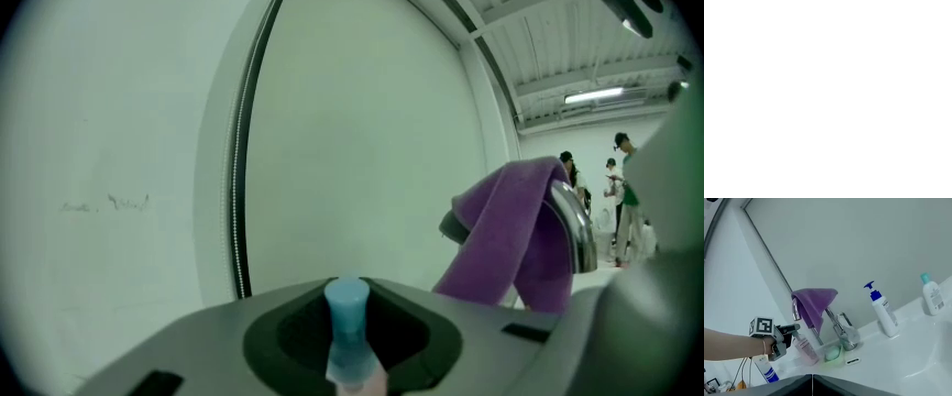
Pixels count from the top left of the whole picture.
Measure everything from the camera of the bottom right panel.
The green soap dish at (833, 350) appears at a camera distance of 13.3 in.
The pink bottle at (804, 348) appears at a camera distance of 14.4 in.
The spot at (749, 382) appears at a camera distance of 28.3 in.
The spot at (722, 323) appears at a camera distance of 31.9 in.
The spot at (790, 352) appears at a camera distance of 19.7 in.
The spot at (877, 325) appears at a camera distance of 14.2 in.
